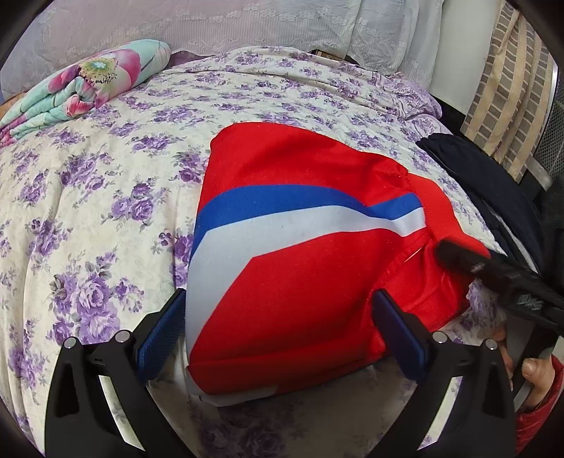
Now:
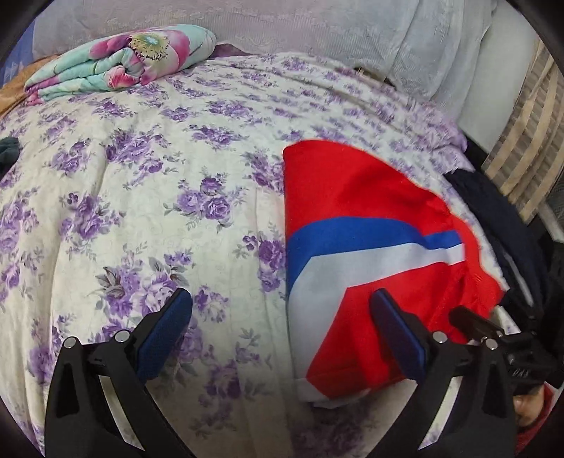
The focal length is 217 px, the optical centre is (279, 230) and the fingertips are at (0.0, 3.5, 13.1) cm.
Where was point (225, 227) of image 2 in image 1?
[147, 226]
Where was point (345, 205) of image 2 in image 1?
[251, 177]
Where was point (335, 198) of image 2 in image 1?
[240, 173]
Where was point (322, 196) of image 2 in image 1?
[227, 173]
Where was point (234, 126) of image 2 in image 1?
[174, 130]
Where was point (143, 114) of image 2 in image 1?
[95, 136]
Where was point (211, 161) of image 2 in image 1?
[146, 168]
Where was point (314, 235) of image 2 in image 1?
[212, 212]
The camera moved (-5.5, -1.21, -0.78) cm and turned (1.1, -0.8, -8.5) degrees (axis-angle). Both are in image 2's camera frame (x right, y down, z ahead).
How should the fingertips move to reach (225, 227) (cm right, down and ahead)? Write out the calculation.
Same point in image 1: (147, 226)
Lens distortion: too large to triangulate
Estimated depth ~ 14.3 cm
Right of the camera = (x - centre x) * depth / focal length = (225 - 279) * 14.3 / 217 = -3.6 cm
Down from the camera = (y - centre y) * depth / focal length = (227 - 230) * 14.3 / 217 = -0.2 cm
Offset = (right, down, depth) - fingertips = (-3.6, -0.2, 14.3) - (0.0, 3.5, 13.1) = (-3.6, -3.7, 1.2) cm
Between the fingers? no
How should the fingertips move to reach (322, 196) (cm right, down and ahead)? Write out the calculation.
Same point in image 1: (227, 173)
Lens distortion: small
With the camera's turn undone = (227, 173) rotated by (-1.1, 0.8, 8.5) degrees = (239, 171)
Disparity in x = 239 - 322 = -83 px
Pixels from centre = 239 - 279 = -40 px
Depth = (focal length * move right - pixels from centre * move ahead) / disparity = (217 * (-5.5) - (-40) * (-0.78)) / (-83) = (-1193.5 - 31.2) / (-83) = -1224.7 / (-83) = 14.8 cm
Right of the camera = (x - centre x) * depth / focal length = (322 - 279) * 14.8 / 217 = 2.9 cm
Down from the camera = (y - centre y) * depth / focal length = (196 - 230) * 14.8 / 217 = -2.3 cm
Offset = (right, down, depth) - fingertips = (2.9, -2.3, 14.8) - (0.0, 3.5, 13.1) = (2.9, -5.8, 1.7) cm
Between the fingers? no
